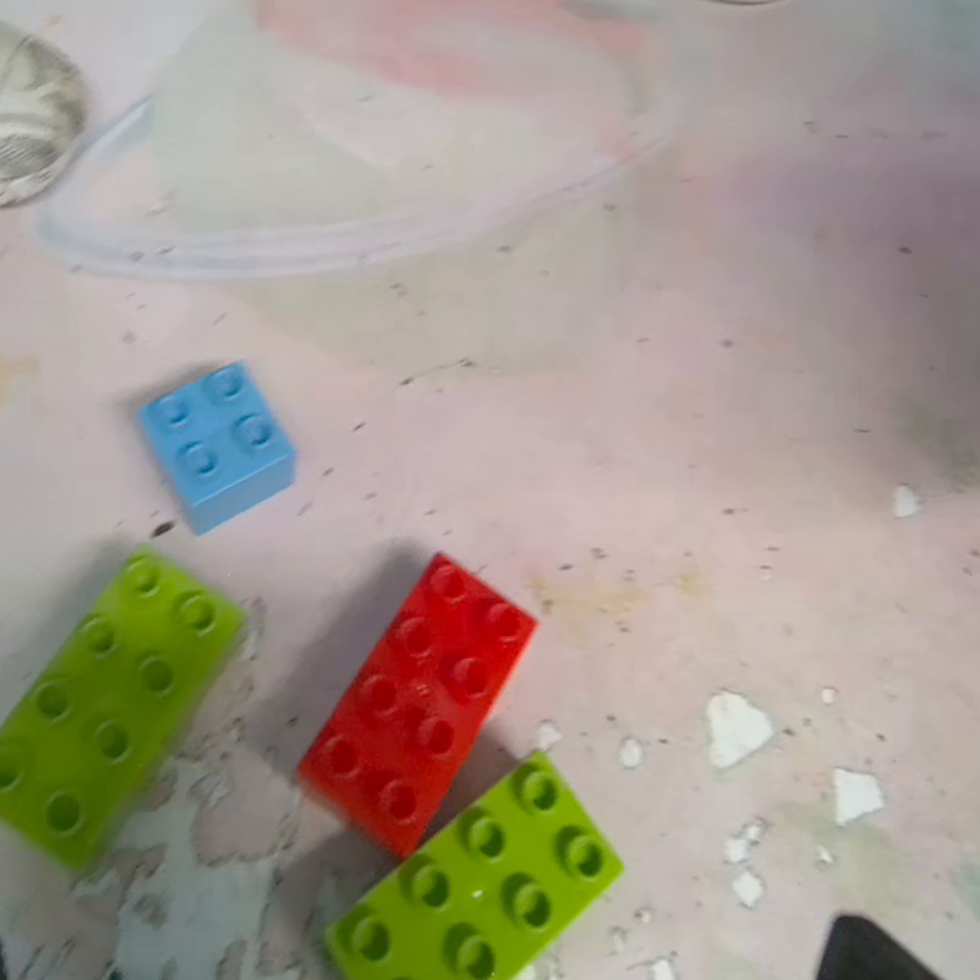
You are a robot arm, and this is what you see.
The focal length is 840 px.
How much jaw opening does the blue brick at pixel (223,452) require? [centimetres]

~3.1 cm

Say the depth of the blue brick at pixel (223,452). [centimetres]

~22.0 cm

